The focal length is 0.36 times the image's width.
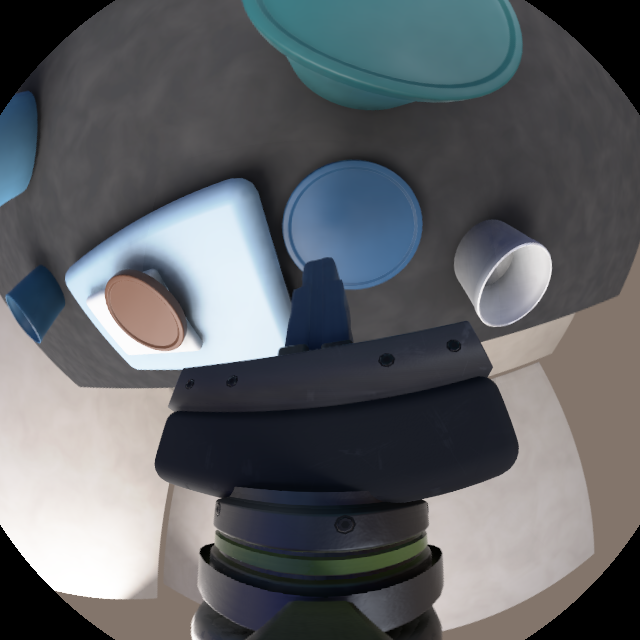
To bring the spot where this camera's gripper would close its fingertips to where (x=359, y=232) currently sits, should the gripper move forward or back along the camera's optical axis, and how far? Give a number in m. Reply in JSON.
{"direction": "forward", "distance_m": 0.020}

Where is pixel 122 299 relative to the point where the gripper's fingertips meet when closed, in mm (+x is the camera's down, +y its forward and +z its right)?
(14, 3, -182)

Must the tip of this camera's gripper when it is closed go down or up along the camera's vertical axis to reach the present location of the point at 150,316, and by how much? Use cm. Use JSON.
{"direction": "down", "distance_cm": 2.9}

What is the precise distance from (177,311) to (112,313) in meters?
0.090

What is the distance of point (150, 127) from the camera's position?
0.332 ft

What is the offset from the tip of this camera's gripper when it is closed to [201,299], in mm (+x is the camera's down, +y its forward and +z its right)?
(14, 32, -106)

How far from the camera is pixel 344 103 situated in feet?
0.322

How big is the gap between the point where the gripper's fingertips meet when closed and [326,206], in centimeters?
5.3

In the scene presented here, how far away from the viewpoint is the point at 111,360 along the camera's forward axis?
1.084 ft

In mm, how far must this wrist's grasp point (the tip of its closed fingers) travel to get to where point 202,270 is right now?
96

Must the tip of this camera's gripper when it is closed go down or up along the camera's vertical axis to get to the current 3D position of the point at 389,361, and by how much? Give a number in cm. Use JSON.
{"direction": "down", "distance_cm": 4.4}

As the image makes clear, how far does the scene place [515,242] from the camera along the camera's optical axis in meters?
0.120

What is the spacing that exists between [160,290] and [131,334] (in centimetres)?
9.0

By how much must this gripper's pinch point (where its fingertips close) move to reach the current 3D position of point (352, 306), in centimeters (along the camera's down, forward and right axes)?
(1.9, 8.3, 3.2)

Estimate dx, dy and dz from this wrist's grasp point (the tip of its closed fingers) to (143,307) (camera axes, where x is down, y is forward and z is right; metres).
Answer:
(0.021, 0.010, -0.158)

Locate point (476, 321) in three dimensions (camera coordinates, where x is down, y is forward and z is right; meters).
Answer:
(0.002, 0.247, 0.201)

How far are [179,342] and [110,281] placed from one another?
8.9 centimetres

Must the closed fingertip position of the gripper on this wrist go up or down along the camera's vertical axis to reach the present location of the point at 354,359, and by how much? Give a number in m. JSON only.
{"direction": "down", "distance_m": 0.044}

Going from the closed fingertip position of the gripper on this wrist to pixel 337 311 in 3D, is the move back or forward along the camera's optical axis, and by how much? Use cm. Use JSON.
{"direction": "back", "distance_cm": 4.9}

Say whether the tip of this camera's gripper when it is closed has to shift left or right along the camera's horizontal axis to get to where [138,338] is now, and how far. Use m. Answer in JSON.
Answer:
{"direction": "left", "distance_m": 0.195}
